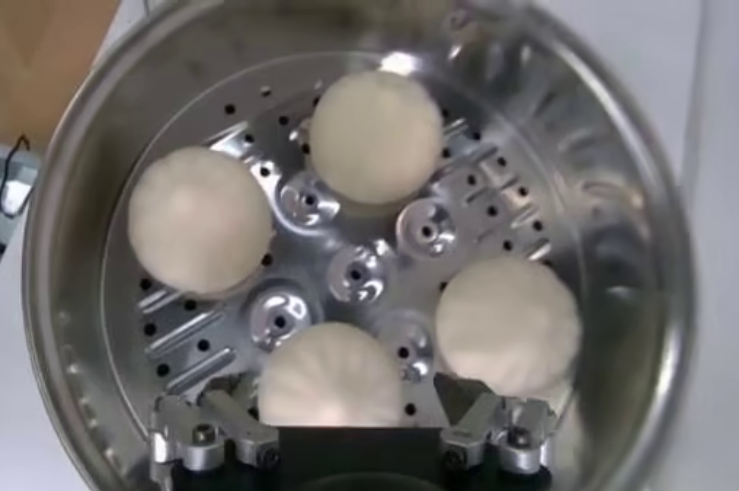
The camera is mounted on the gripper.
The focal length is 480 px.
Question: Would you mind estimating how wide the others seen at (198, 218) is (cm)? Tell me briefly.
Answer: Somewhere near 7.1 cm.

